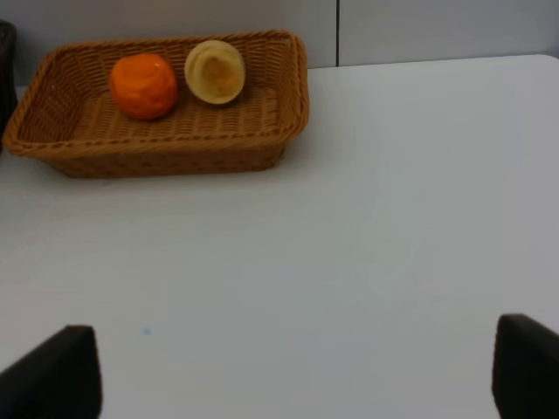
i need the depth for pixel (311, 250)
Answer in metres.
0.46 m
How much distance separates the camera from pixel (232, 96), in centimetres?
58 cm
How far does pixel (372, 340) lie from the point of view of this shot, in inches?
16 in
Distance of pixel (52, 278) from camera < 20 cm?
no
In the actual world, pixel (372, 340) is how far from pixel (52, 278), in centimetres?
28 cm
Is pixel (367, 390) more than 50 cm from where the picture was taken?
no
